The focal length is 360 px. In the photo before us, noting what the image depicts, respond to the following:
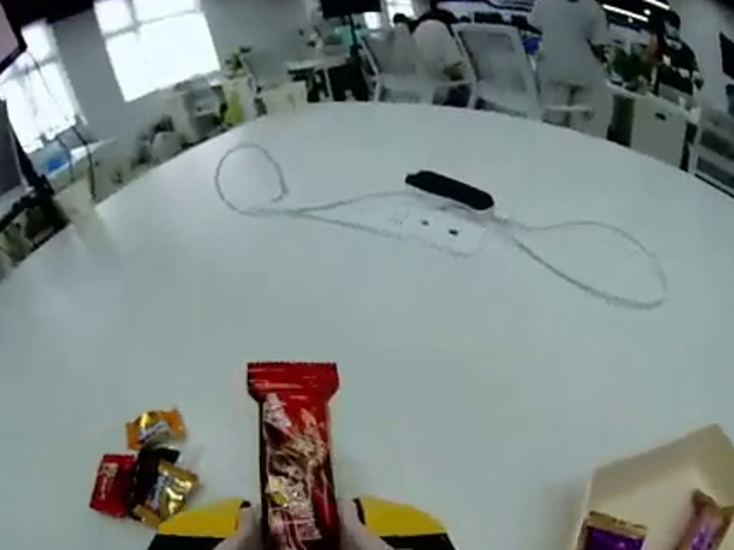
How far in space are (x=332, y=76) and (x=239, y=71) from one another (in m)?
1.005

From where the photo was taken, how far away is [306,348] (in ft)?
0.824

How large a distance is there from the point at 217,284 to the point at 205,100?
4.539 metres

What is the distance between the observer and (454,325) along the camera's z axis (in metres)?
0.258

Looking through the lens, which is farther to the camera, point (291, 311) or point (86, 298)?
point (86, 298)

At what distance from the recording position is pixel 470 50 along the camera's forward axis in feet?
4.731

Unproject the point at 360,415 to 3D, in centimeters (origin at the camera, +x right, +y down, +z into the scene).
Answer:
(-0.3, 8.3, 20.5)

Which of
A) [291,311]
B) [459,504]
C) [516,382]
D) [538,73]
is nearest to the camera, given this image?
[459,504]

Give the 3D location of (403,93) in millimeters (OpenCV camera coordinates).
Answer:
(240, -1034, 1893)

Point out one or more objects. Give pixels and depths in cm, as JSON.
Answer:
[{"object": "red snack bar", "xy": [293, 461], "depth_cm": 10.9}, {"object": "white table", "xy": [432, 334], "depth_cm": 25.3}]

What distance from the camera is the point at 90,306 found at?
0.324m

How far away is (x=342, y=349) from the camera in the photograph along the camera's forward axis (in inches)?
9.76

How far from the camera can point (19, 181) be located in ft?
1.718

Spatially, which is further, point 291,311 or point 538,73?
point 538,73

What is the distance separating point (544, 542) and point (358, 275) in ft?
0.801

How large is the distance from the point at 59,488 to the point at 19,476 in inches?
2.28

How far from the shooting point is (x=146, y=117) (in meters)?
3.921

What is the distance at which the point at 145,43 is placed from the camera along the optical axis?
355.4 cm
